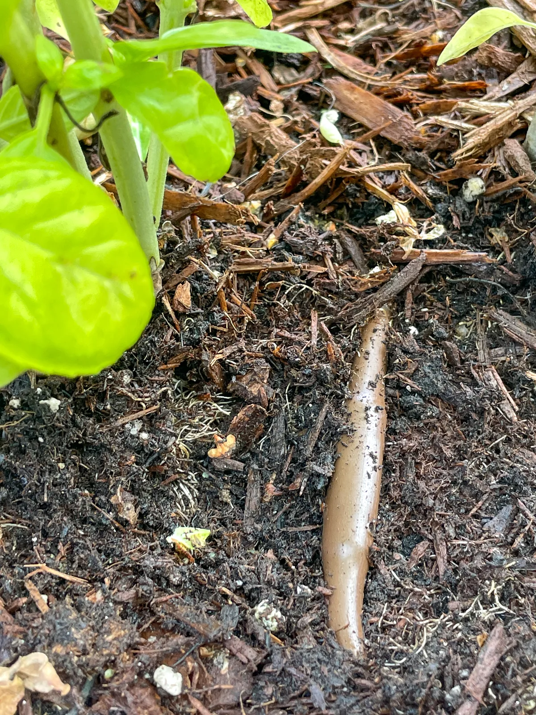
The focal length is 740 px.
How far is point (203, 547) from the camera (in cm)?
15.9
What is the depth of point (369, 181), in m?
0.202
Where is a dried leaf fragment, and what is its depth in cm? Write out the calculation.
Position in the image: (39, 674)
Edge pixels: (18, 659), (66, 693)
Size in pixels = sqrt((66 - 18)^2 + (693 - 659)^2) = 59 px
Actual size ≈ 1.1 cm
Depth = focal length * actual size / size in pixels = 740 * 1.1 / 59 = 13.8 cm
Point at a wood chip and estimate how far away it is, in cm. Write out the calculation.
Position in the image: (199, 207)
Edge pixels: (103, 187), (257, 221)
Size in pixels = sqrt((257 - 103)^2 + (221 - 187)^2) = 158 px
Actual size ≈ 4.0 cm
Depth = focal length * actual size / size in pixels = 740 * 4.0 / 158 = 18.7 cm
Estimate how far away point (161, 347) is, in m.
0.172
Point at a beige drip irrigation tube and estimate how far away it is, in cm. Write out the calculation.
Position in the image: (357, 488)
Edge pixels: (339, 643), (385, 305)
Size in pixels = sqrt((385 - 339)^2 + (643 - 305)^2) = 341 px
Actual size ≈ 7.7 cm
Depth = focal length * actual size / size in pixels = 740 * 7.7 / 341 = 16.7 cm
